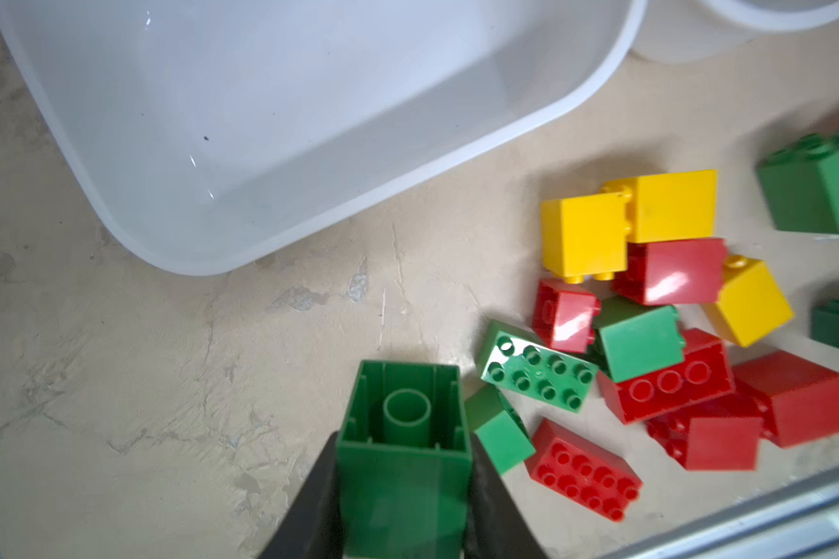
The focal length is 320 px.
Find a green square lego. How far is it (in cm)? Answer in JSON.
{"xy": [517, 364], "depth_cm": 19.4}
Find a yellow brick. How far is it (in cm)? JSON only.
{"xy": [671, 206], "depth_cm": 16.3}
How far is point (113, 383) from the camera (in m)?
0.23
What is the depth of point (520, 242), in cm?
20.1
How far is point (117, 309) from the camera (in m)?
0.22
